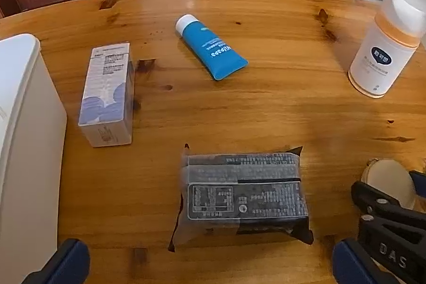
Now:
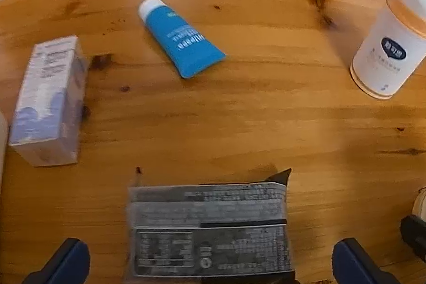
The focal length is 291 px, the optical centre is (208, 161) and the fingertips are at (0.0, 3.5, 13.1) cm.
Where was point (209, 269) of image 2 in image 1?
[245, 213]
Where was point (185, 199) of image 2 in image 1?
[226, 163]
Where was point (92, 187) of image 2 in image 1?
[145, 161]
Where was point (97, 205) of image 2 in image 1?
[149, 175]
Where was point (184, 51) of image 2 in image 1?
[215, 58]
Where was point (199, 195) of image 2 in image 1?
[236, 161]
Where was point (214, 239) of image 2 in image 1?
[248, 192]
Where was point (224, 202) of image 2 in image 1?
[255, 165]
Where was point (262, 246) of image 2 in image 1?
[283, 197]
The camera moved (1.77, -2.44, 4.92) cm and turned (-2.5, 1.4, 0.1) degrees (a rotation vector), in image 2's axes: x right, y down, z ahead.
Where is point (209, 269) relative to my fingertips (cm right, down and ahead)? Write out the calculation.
Match in image 1: (245, 213)
Lens distortion: small
Corrected for the turn = (245, 213) rotated by (2.5, -1.4, -0.1) degrees = (238, 200)
Shift in y = 200 - 269 = -69 px
Pixels from centre = 200 - 161 = 39 px
Depth = (focal length · move down - pixels from centre · move ahead) / shift = (291 · (-2.44) - 39 · 4.92) / (-69) = (-710.04 - 191.88) / (-69) = -901.92 / (-69) = 13.1 cm
Right of the camera ≈ 0.1 cm
Down from the camera ≈ 5.1 cm
From the fingertips = (right, down, depth) - fingertips = (0.1, 5.1, 13.1) - (0.0, 3.5, 13.1) = (0.1, 1.6, 0.0) cm
Would the fingertips close on that exact spot? maybe
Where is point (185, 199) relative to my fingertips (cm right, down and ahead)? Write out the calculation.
Match in image 1: (226, 163)
Lens distortion: small
Corrected for the turn = (226, 163) rotated by (2.5, -1.4, -0.1) degrees = (219, 150)
Shift in y = 150 - 199 = -49 px
Pixels from centre = 150 - 161 = -11 px
Depth = (focal length · move down - pixels from centre · move ahead) / shift = (291 · (-2.44) - (-11) · 4.92) / (-49) = (-710.04 - (-54.12)) / (-49) = -655.92 / (-49) = 13.4 cm
Right of the camera = (x - centre x) · depth / focal length = (185 - 208) · 13.4 / 291 = -1.1 cm
Down from the camera = (y - centre y) · depth / focal length = (199 - 161) · 13.4 / 291 = 1.7 cm
From the fingertips = (right, down, depth) - fingertips = (-1.1, 1.7, 13.4) - (0.0, 3.5, 13.1) = (-1.1, -1.8, 0.3) cm
Would the fingertips close on that exact spot? maybe
